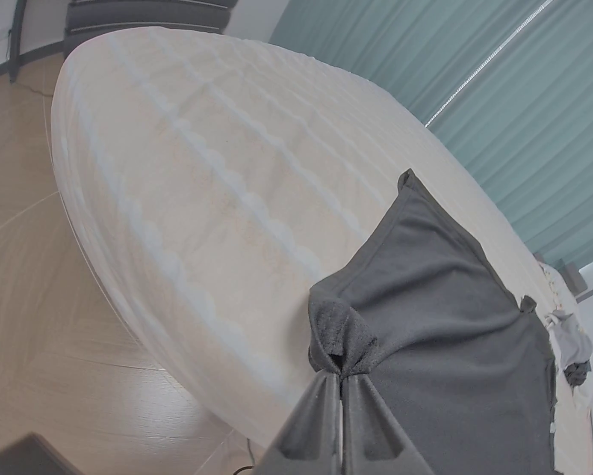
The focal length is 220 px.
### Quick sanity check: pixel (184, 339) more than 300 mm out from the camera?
no

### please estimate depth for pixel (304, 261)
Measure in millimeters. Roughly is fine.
approx. 166 mm

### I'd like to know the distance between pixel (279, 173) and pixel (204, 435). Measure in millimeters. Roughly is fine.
approx. 523 mm

